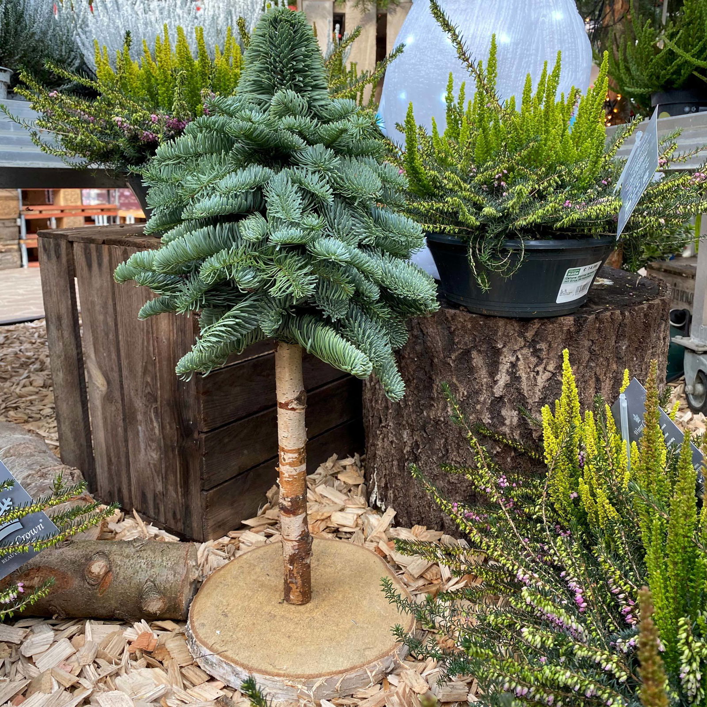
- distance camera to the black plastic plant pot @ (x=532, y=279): 1.24 metres
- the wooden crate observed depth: 1.38 metres
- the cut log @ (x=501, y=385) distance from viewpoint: 1.32 metres
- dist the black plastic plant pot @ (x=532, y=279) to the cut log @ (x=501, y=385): 0.16 metres
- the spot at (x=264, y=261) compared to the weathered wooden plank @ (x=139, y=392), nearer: the spot at (x=264, y=261)
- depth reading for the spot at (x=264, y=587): 1.24 metres
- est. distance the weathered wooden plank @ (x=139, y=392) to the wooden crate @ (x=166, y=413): 0.06 metres
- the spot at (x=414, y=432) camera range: 1.40 metres
